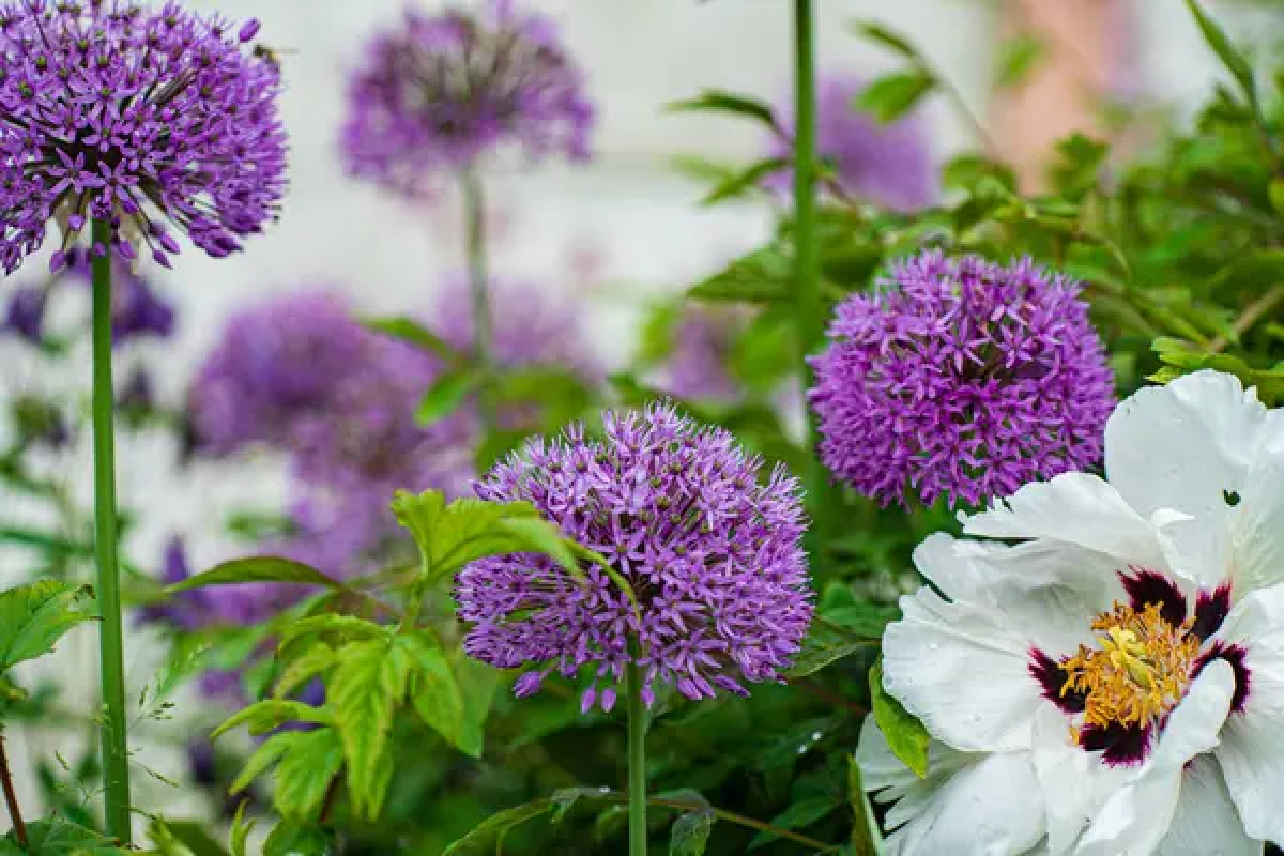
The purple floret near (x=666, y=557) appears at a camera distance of 653 mm.
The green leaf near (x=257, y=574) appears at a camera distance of 707 mm.
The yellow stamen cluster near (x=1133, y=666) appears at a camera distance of 696 mm.
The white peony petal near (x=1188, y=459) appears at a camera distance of 701 mm.
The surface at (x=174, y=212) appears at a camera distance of 724 mm.
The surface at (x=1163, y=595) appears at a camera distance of 715 mm.
